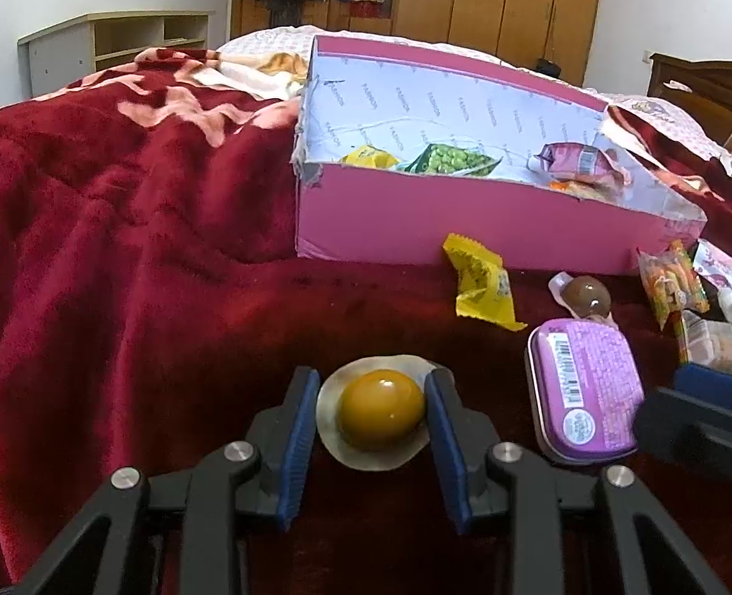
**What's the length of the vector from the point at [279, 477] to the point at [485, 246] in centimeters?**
About 14.0 cm

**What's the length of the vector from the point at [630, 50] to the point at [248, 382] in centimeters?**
About 303.3 cm

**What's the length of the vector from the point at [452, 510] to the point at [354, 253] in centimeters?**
About 12.0 cm

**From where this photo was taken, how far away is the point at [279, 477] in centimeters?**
About 7.5 cm

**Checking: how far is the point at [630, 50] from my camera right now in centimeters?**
About 176.5 cm

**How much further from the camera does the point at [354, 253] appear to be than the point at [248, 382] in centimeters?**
About 4.8 cm

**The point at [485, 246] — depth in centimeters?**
About 17.6 cm

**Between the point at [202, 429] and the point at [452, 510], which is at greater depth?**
The point at [202, 429]

